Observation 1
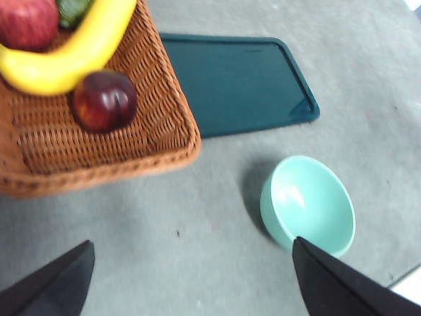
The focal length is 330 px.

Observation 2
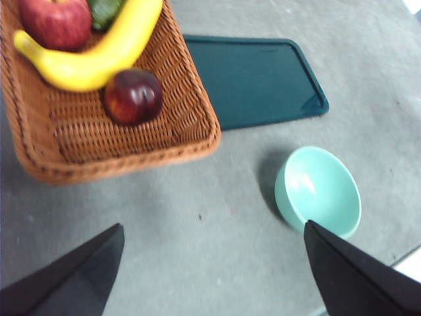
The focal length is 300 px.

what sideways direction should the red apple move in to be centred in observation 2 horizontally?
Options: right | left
right
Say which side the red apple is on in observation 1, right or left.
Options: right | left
left
